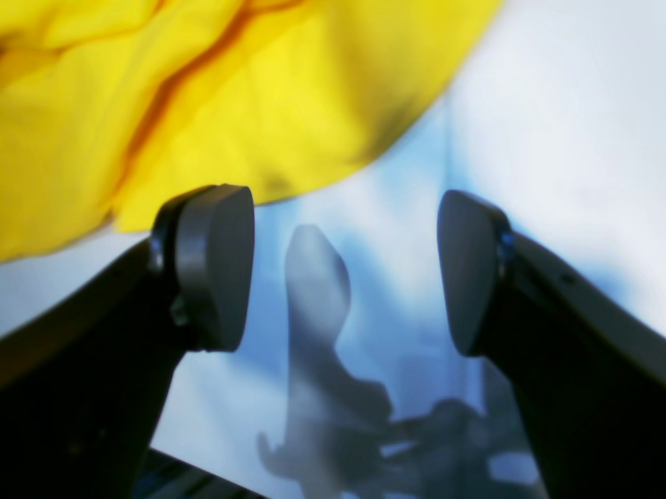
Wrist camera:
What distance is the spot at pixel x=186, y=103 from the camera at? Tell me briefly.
Maybe 161 mm.
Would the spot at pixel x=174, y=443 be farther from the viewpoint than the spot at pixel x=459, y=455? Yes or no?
Yes.
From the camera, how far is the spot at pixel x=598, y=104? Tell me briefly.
96 mm from the camera.
